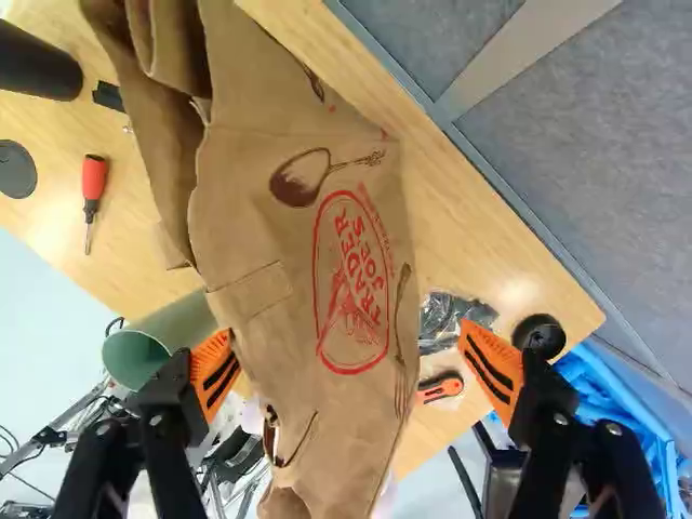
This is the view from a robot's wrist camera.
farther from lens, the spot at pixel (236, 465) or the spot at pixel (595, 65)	spot at pixel (236, 465)
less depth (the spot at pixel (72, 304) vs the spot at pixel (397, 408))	spot at pixel (397, 408)
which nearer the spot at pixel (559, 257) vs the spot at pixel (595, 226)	spot at pixel (595, 226)
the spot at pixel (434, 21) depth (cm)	27.5
